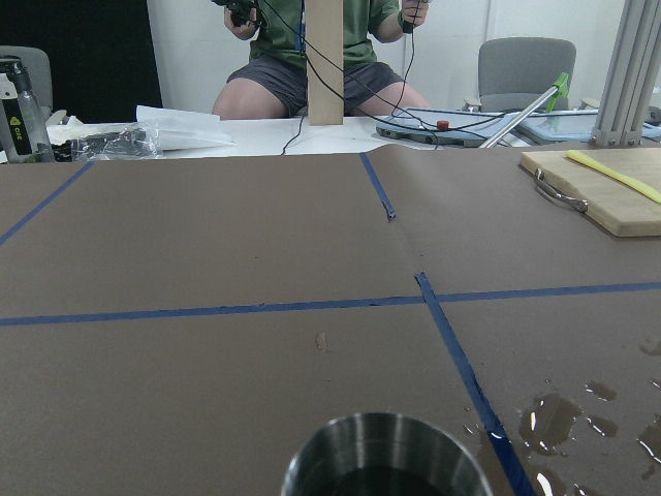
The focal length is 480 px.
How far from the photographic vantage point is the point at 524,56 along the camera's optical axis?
7.211 feet

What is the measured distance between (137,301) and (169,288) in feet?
0.09

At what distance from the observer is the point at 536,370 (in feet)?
1.03

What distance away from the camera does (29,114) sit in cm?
76.9

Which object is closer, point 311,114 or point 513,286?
point 513,286

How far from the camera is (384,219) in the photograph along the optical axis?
0.52 m

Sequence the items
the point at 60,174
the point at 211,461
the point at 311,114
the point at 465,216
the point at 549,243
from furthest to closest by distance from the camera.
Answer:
the point at 311,114 > the point at 60,174 > the point at 465,216 > the point at 549,243 > the point at 211,461

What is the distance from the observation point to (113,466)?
254 millimetres

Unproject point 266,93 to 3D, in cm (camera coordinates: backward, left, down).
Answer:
(-144.0, 19.2, -47.1)

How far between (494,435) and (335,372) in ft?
0.34

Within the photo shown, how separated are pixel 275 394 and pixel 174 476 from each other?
74 millimetres

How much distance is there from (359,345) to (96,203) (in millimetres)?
401

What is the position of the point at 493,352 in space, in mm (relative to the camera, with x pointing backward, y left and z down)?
(-329, -111, 70)

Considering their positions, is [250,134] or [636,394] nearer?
[636,394]

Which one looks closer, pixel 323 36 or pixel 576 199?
pixel 576 199

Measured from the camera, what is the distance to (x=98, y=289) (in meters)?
0.41

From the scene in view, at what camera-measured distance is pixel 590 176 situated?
1.904ft

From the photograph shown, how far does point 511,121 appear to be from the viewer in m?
1.11

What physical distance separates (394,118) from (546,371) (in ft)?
3.34

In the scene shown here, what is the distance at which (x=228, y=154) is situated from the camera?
1083mm

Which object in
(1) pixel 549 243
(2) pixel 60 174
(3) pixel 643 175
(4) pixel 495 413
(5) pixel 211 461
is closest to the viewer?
(5) pixel 211 461

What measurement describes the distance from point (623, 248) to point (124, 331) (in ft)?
1.47

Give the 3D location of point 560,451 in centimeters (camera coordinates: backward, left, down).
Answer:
(-25.8, -12.4, 10.8)
